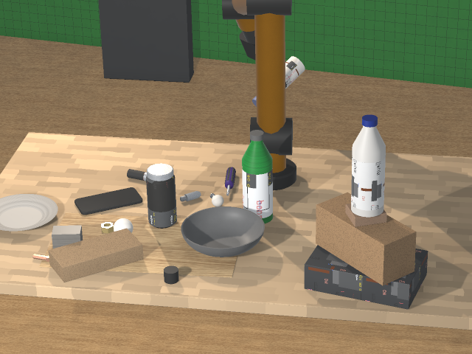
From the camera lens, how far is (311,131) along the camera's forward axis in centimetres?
534.7

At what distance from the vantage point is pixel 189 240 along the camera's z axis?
286.9cm

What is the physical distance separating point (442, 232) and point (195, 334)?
1.350 meters

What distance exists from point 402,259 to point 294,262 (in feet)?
0.914

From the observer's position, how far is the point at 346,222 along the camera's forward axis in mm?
2717

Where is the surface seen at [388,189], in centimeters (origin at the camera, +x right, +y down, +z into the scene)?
(35.2, 3.0, 314.7)

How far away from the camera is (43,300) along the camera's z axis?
14.187 feet

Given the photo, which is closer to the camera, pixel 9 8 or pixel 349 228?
pixel 349 228

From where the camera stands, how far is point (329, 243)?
278.7 centimetres

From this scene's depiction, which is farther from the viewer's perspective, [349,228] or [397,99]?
[397,99]

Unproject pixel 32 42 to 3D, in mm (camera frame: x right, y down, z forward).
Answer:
(-930, -614, 6217)

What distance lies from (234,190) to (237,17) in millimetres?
428

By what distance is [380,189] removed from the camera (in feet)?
8.763

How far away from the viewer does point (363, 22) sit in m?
5.692

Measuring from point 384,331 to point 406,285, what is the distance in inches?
58.06

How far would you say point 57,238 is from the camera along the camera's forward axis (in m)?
2.899

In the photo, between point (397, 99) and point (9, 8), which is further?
point (9, 8)
